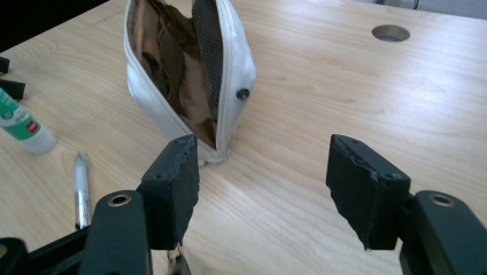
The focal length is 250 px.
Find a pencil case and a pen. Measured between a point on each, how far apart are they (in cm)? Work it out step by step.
Pencil case: at (192, 68), depth: about 33.6 cm
Pen: at (82, 191), depth: about 22.4 cm
Gap across the image: about 16.2 cm
Depth gap = 33.6 - 22.4 = 11.2 cm
Straight-line distance = sqrt(gap across the image^2 + depth gap^2) = sqrt(16.2^2 + 11.2^2) = 19.7 cm
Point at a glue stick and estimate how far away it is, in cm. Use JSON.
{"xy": [24, 128], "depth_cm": 24.6}
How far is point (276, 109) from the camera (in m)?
0.278
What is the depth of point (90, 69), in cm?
37.2
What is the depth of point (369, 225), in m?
0.073
